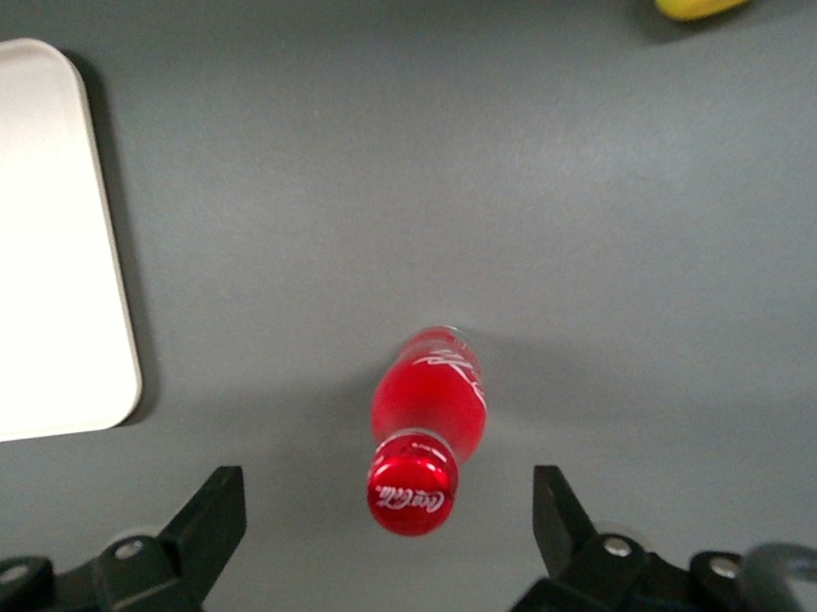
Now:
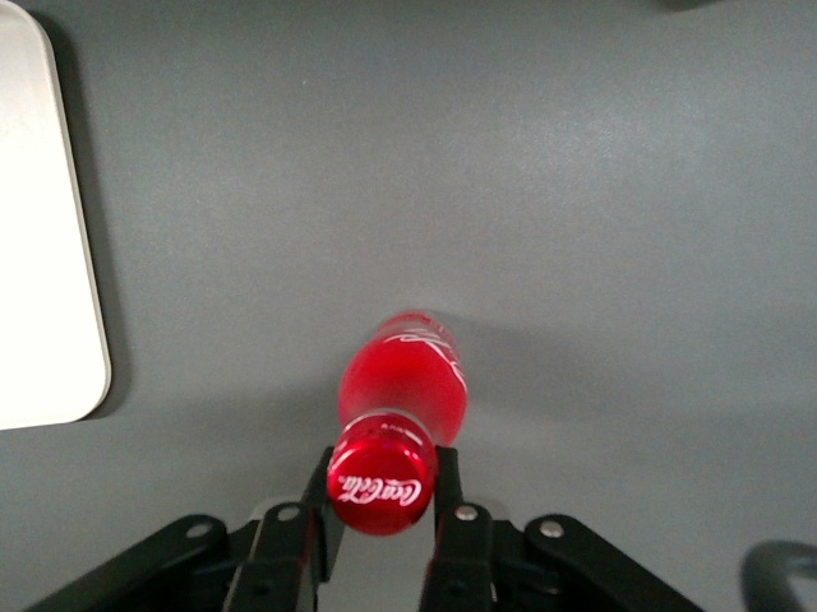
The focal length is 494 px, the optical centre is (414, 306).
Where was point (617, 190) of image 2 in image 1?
[608, 210]
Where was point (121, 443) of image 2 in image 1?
[152, 447]
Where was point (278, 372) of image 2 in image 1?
[296, 382]
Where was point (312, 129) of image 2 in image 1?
[324, 156]
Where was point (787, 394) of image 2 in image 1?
[767, 397]
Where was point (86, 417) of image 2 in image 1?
[119, 424]
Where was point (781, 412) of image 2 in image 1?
[763, 414]
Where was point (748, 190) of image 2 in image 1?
[731, 209]
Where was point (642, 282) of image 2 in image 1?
[633, 295]
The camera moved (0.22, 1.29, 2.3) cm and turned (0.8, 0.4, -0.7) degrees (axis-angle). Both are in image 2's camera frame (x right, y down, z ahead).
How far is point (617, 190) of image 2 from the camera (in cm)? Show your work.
Match in image 1: (608, 210)
Lens distortion: small
With the camera's turn undone = (608, 210) rotated by (-0.8, -0.4, 0.7) degrees = (605, 220)
Shift in y = 220 − 190 = 30 px
Pixels from centre = 220 − 306 = -86 px
Depth = (focal length × move down − pixels from centre × move ahead) / shift = (494 × 1.29 − (-86) × 2.3) / 30 = (637.26 − (-197.8)) / 30 = 835.06 / 30 = 27.8 cm
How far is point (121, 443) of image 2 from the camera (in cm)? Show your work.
Match in image 1: (152, 447)
Lens distortion: small
With the camera's turn undone = (152, 447) rotated by (-0.8, -0.4, 0.7) degrees = (145, 452)
Shift in x = 145 − 121 = 24 px
Pixels from centre = 145 − 414 = -269 px
Depth = (focal length × move right − pixels from centre × move ahead) / shift = (494 × 0.22 − (-269) × 2.3) / 24 = (108.68 − (-618.7)) / 24 = 727.38 / 24 = 30.3 cm
